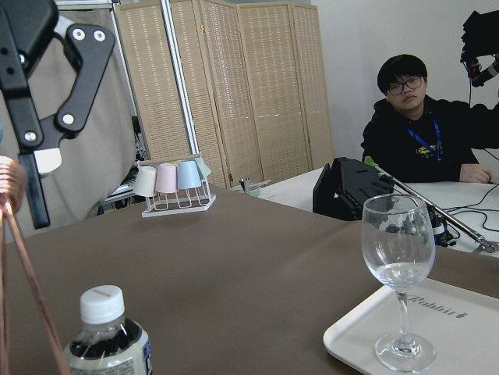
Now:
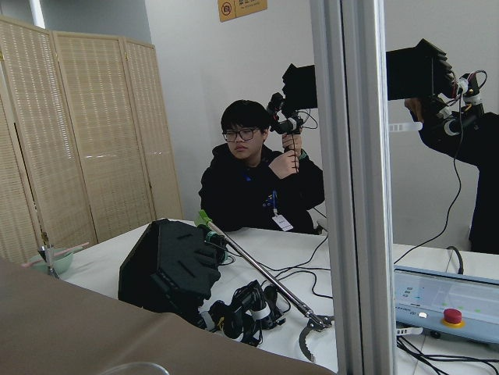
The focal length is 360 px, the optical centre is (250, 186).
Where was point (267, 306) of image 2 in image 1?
[441, 225]
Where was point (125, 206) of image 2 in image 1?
[287, 158]
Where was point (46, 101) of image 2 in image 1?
[231, 66]
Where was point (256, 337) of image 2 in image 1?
hidden
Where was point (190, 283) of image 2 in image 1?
hidden
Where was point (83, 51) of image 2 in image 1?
[258, 19]
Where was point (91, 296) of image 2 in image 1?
[292, 209]
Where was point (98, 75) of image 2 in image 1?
[270, 40]
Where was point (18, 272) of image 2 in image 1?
[231, 193]
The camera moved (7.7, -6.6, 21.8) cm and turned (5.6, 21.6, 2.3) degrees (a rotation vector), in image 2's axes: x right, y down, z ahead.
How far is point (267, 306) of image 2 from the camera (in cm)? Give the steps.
In image 1: (441, 225)
Lens distortion: small
Without the rotation = (441, 225) rotated by (-5.6, -21.6, -2.3) degrees = (293, 251)
Disparity in y = 251 - 306 = -55 px
Pixels from centre = 251 - 186 = 65 px
Depth = (focal length * move down - pixels from centre * move ahead) / disparity = (360 * (-6.6) - 65 * 21.8) / (-55) = (-2376 - 1417) / (-55) = -3793 / (-55) = 69.0 cm
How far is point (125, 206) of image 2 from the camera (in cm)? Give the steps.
In image 1: (287, 158)
Lens distortion: small
Without the rotation = (287, 158) rotated by (-5.6, -21.6, -2.3) degrees = (148, 195)
Disparity in x = 148 - 125 = 23 px
Pixels from centre = 148 - 250 = -102 px
Depth = (focal length * move right - pixels from centre * move ahead) / disparity = (360 * 7.7 - (-102) * 21.8) / 23 = (2772 - (-2223.6)) / 23 = 4995.6 / 23 = 217.2 cm
